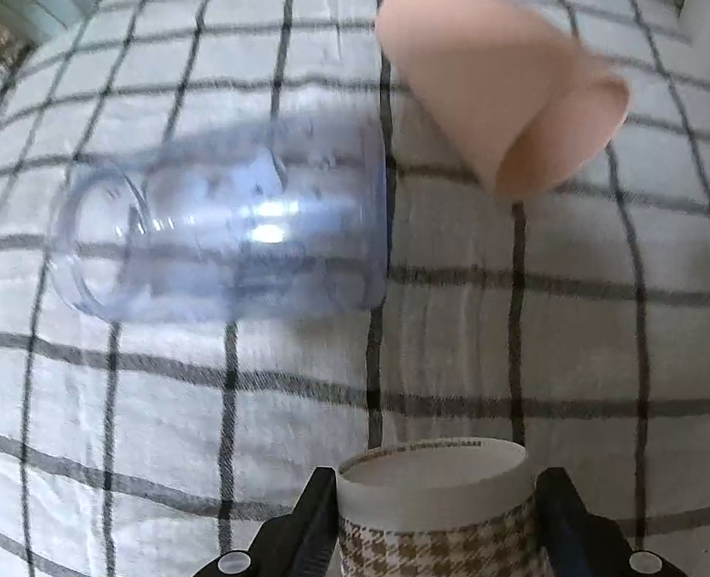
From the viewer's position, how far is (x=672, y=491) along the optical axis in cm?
14.1

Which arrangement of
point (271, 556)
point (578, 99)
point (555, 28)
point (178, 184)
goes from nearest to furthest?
point (271, 556) → point (555, 28) → point (578, 99) → point (178, 184)

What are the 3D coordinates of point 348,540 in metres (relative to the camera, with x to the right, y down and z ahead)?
(-0.003, 0.058, 0.093)

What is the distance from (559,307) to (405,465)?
0.11m

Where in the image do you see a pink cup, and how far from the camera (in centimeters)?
[495,88], 14.0 centimeters

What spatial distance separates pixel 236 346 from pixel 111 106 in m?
0.18

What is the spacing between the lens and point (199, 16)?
25.0 cm

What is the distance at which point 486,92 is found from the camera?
0.14 m

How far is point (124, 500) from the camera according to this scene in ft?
0.53

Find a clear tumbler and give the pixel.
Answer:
(225, 226)

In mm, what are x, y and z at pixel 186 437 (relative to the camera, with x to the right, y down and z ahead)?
(-70, 57, 166)

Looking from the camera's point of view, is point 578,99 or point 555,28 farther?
point 578,99

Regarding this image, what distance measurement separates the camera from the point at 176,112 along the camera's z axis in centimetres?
22.0

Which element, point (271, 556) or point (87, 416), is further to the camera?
point (87, 416)

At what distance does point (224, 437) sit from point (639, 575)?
0.494ft

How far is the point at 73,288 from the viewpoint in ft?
0.45

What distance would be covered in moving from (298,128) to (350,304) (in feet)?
0.30

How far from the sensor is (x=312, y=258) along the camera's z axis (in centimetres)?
18.2

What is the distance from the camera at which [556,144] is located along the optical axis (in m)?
0.18
